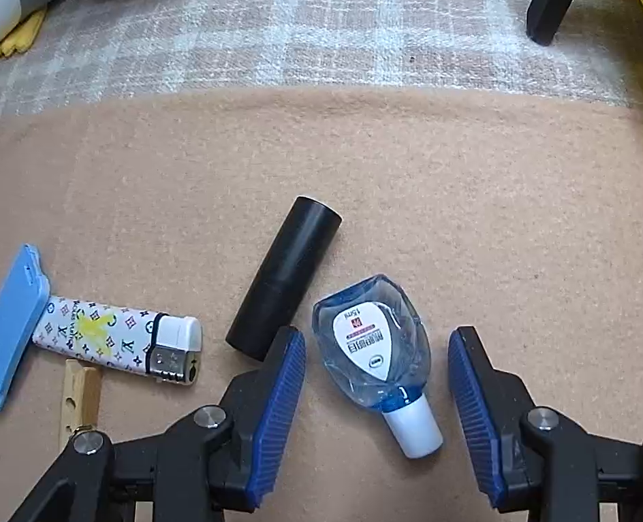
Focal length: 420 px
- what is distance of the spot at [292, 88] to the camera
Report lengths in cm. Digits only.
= 15.5
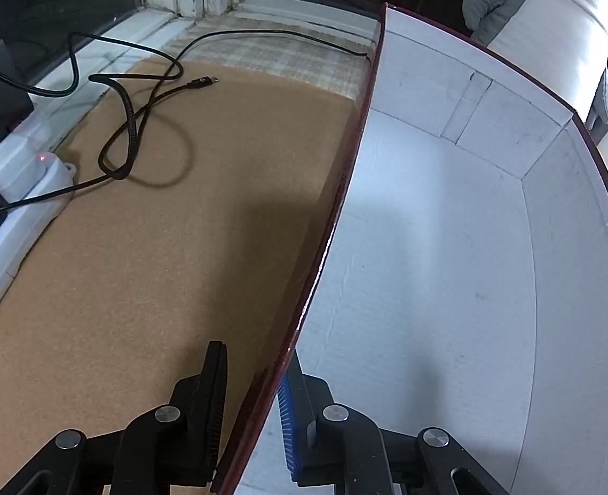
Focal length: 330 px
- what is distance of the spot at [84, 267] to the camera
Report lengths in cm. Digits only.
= 16.4
